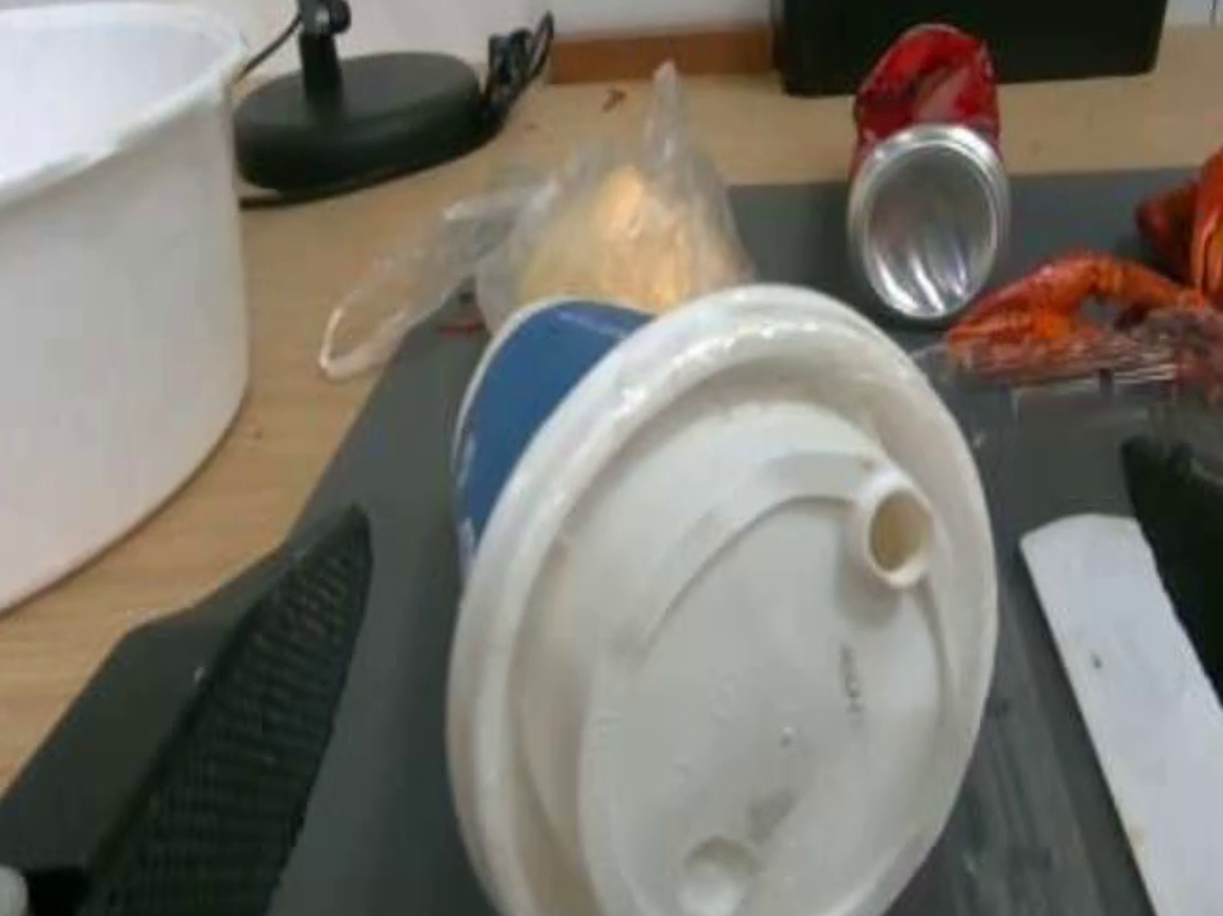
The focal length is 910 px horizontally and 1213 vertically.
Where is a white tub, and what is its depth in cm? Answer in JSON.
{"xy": [8, 313], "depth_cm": 22.2}
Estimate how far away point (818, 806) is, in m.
0.133
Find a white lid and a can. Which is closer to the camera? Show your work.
White lid: at (724, 640), depth ≈ 12.4 cm
Can: at (930, 191), depth ≈ 30.1 cm
Comparison: 12.4 < 30.1
Closer: white lid
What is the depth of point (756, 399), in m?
0.126
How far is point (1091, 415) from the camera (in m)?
0.262
